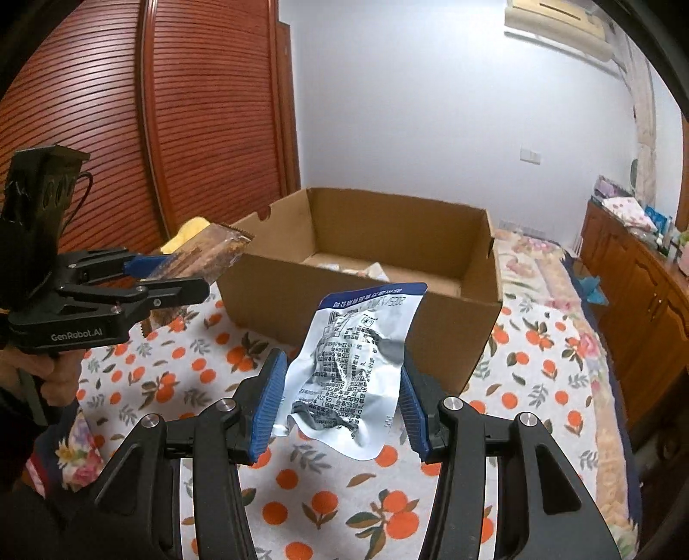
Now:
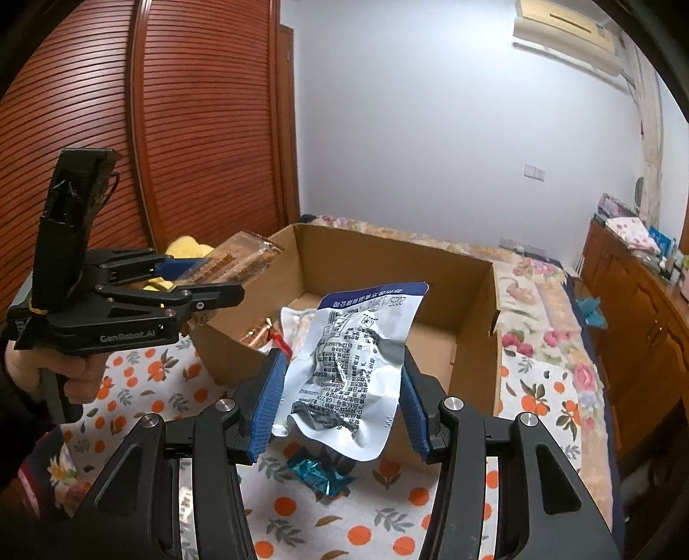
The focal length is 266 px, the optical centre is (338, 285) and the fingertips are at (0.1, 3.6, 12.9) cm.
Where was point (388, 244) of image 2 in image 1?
[394, 199]
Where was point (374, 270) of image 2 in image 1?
[382, 229]
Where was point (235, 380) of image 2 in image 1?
[258, 322]
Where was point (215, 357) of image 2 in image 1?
[238, 302]
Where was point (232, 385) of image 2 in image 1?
[253, 329]
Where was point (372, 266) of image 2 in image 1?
[379, 225]
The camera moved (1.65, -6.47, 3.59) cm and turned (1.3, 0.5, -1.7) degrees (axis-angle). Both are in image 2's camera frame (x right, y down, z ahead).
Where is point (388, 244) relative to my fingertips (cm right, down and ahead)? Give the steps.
Match in image 1: (394, 199)
Lens distortion: too large to triangulate
Depth by eye ≈ 35.7 cm
Right of the camera ≈ 6.9 cm
Down from the camera ≈ -5.7 cm
Offset = (right, down, depth) − fingertips = (6.9, -5.7, 35.7) − (0.1, 3.6, 12.9) = (6.8, -9.3, 22.8) cm
Between the fingers? no
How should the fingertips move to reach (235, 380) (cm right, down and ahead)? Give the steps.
Match in image 1: (258, 322)
Lens distortion: too large to triangulate
Depth by eye ≈ 26.3 cm
Right of the camera ≈ -11.2 cm
Down from the camera ≈ 10.3 cm
Offset = (right, down, depth) − fingertips = (-11.2, 10.3, 26.3) − (0.1, 3.6, 12.9) = (-11.3, 6.7, 13.4) cm
Between the fingers? no
